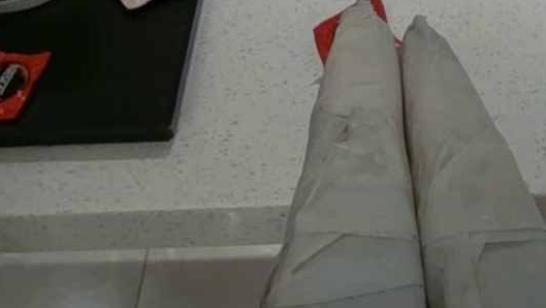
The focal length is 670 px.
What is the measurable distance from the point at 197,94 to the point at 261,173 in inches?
3.11

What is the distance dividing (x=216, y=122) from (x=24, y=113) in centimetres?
12.0

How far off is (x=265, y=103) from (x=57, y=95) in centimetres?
13.3

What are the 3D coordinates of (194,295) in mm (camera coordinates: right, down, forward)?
(-140, 257, 1275)

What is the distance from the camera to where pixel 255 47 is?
0.445 meters

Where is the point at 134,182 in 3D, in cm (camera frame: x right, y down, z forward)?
(-7.6, 1.5, 38.2)

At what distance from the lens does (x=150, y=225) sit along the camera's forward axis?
1.236 ft

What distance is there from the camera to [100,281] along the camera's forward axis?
1.311m

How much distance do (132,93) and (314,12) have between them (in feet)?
0.450

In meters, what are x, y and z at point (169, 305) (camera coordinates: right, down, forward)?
(-0.184, 0.273, 1.270)

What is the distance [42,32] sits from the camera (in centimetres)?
48.1

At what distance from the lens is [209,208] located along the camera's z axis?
0.367 m

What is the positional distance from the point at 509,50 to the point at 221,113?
192mm

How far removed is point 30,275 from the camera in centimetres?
133.7

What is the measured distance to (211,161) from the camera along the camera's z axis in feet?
1.264

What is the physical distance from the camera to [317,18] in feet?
1.507

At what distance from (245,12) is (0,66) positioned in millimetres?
163

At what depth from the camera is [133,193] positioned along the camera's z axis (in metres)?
0.377
